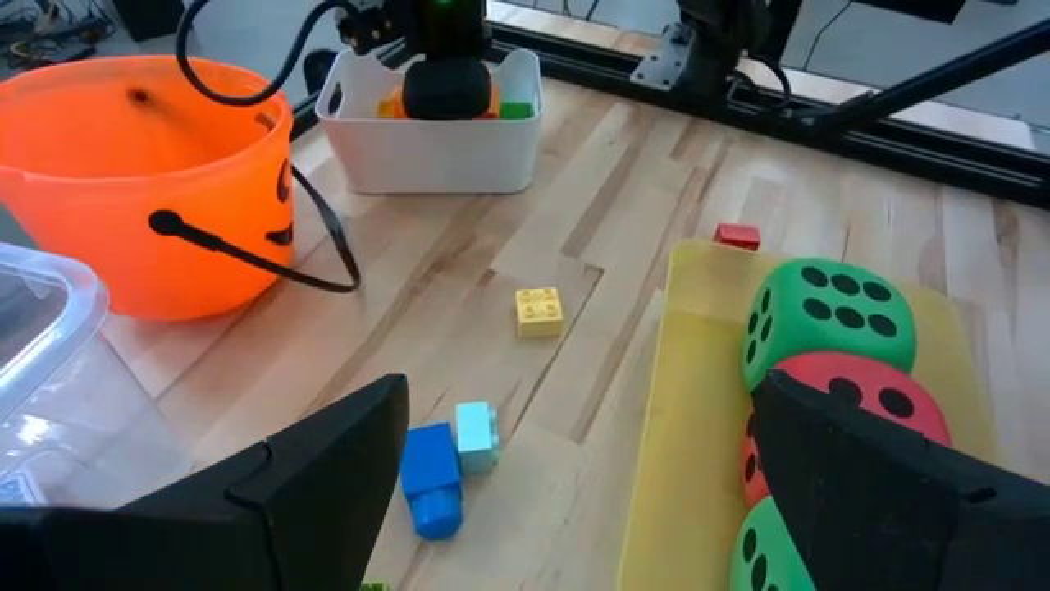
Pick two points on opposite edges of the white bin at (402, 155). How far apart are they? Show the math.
Physical span ≈ 18.4 cm
Opposite edges: (322, 121), (540, 121)
Span in pixels = 540 - 322 = 218 px
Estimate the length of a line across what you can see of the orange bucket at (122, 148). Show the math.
Physical span ≈ 19.4 cm
Opposite edges: (146, 56), (146, 317)
Span in pixels = 317 - 56 = 261 px
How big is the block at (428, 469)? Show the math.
Physical span ≈ 6.2 cm
Opposite edges: (420, 427), (442, 538)
Span in pixels = √((442 - 420)² + (538 - 427)²) = 113 px
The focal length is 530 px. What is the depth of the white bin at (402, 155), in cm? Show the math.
Distance = focal length × physical span / span in pixels = 530 × 18.4 / 218 = 44.7 cm
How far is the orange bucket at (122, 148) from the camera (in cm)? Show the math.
Distance = focal length × physical span / span in pixels = 530 × 19.4 / 261 = 39.4 cm
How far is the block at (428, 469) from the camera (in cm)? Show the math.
Distance = focal length × physical span / span in pixels = 530 × 6.2 / 113 = 29.1 cm
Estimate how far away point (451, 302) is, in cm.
41.9
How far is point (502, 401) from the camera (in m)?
0.36
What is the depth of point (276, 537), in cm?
6.2
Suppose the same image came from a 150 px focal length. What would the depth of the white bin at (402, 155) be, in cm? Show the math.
Distance = focal length × physical span / span in pixels = 150 × 18.4 / 218 = 12.7 cm
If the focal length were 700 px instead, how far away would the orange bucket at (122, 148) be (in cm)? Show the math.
Distance = focal length × physical span / span in pixels = 700 × 19.4 / 261 = 52.0 cm
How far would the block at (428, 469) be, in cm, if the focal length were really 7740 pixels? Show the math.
Distance = focal length × physical span / span in pixels = 7740 × 6.2 / 113 = 424.7 cm
